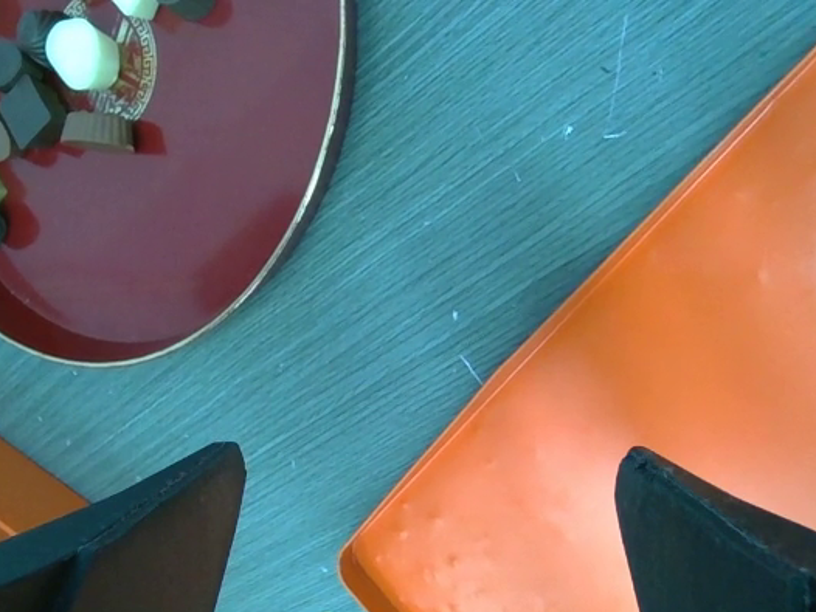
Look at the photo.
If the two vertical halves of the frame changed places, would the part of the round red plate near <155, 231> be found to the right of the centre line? yes
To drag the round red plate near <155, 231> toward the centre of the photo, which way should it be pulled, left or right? right
